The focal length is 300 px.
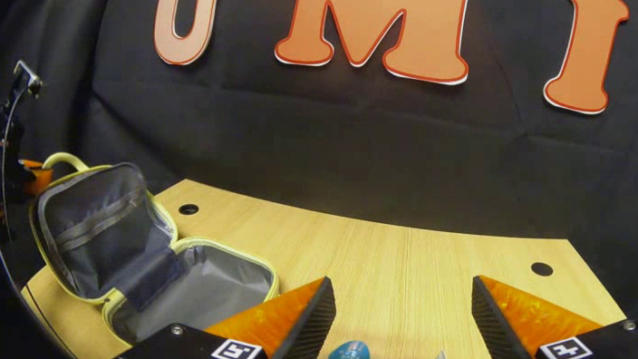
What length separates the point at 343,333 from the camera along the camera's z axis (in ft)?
1.297

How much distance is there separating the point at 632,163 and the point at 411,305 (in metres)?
0.595

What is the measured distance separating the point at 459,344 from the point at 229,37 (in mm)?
776

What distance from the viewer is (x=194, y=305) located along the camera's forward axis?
1.369 feet

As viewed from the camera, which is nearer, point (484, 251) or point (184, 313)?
point (184, 313)

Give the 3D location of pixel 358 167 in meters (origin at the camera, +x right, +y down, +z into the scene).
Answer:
(0.082, -0.029, 0.603)

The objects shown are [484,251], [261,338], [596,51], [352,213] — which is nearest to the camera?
[261,338]

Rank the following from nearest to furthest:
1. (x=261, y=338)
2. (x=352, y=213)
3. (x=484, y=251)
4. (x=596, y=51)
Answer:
(x=261, y=338) → (x=596, y=51) → (x=484, y=251) → (x=352, y=213)

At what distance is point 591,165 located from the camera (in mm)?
407

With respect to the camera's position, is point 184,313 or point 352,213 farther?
point 352,213

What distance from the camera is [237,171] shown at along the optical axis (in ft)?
2.392

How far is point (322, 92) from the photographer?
1.762 feet

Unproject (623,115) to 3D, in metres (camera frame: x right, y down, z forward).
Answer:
(0.588, -0.133, 0.321)

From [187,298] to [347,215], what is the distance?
0.427 m

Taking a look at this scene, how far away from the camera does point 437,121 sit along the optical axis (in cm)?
48.8

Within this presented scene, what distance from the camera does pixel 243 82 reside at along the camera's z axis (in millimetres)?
587

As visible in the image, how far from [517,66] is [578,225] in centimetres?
47.8

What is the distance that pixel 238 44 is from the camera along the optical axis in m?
0.546

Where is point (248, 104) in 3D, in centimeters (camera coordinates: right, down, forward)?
(-16.1, -17.8, 61.0)

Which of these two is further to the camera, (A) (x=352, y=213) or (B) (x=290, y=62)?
(A) (x=352, y=213)

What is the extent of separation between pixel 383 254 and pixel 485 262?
0.219 metres

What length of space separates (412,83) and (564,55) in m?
0.293

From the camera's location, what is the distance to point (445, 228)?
62.2cm
